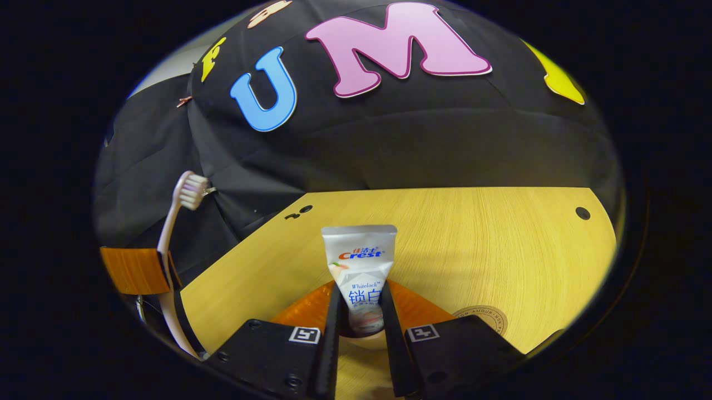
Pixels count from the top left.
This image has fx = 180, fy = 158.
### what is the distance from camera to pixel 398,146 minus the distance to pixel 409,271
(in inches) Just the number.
6.3

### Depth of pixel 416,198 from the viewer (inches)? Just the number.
17.9

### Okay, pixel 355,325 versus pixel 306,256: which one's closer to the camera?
pixel 355,325

